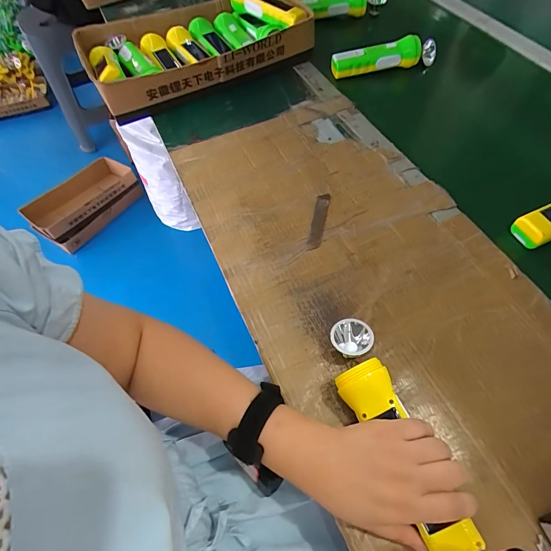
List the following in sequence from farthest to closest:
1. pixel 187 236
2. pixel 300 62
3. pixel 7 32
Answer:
1. pixel 7 32
2. pixel 187 236
3. pixel 300 62

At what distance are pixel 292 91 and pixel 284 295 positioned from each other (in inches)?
16.86

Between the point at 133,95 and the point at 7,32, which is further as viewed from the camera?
the point at 7,32

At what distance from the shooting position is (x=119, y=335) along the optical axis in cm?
31.6

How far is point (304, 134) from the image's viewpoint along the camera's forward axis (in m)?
0.568

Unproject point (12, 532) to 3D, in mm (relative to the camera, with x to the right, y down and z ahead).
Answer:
(-105, 103, 133)

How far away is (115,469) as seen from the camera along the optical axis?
0.573ft

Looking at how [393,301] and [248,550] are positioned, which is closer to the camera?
[248,550]

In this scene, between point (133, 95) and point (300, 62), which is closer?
point (133, 95)

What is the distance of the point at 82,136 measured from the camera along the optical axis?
4.972 ft

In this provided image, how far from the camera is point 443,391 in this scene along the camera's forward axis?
0.353 metres

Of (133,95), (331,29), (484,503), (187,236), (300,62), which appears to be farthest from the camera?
(187,236)

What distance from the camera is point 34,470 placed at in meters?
0.146

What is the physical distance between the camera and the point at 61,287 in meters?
0.238

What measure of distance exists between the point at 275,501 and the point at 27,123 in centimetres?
199.0

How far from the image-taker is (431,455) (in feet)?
0.886

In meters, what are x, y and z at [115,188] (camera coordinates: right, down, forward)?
(-0.625, -0.342, 1.303)

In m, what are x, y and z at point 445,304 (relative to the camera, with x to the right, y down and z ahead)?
(0.203, 0.035, 0.399)

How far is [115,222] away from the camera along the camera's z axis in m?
1.357

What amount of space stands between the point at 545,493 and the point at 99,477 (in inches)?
14.67

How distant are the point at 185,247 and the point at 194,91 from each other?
835 mm

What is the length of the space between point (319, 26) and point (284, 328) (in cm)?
73.5

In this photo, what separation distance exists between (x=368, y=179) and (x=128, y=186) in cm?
113.5
